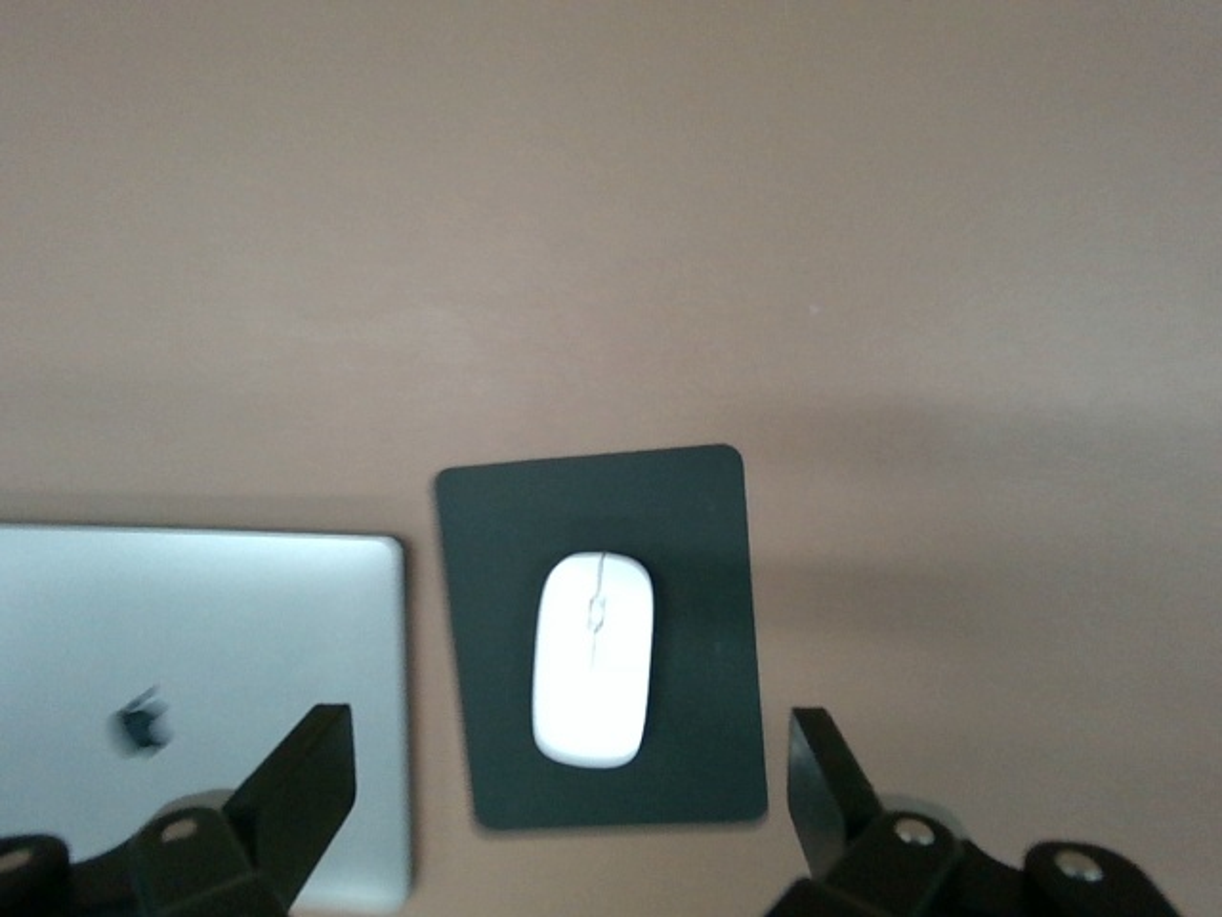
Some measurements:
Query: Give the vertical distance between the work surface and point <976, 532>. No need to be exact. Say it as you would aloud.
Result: zero centimetres
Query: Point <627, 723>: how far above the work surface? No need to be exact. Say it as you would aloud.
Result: two centimetres
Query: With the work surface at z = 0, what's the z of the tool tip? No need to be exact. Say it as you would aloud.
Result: twenty-three centimetres
